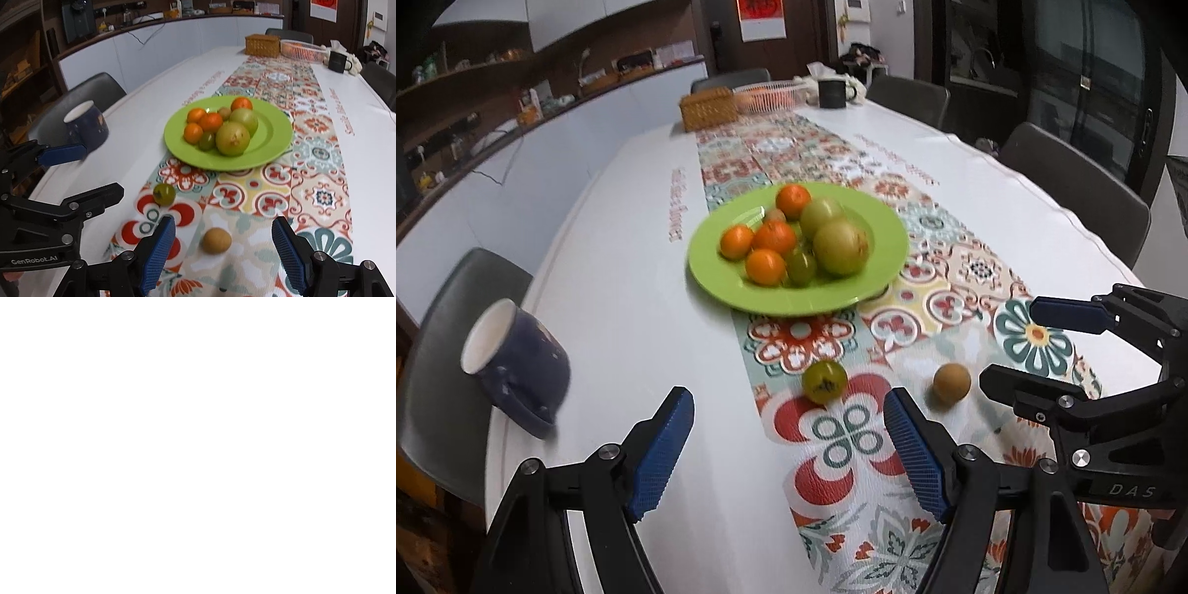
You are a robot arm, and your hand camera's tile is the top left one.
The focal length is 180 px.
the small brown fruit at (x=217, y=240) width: 3.2 centimetres
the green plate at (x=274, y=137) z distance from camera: 28.3 centimetres
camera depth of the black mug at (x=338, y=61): 59.9 centimetres
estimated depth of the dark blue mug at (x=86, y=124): 26.9 centimetres
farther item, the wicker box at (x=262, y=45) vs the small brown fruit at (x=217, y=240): the wicker box
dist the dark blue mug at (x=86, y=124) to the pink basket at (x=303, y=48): 88.0 centimetres
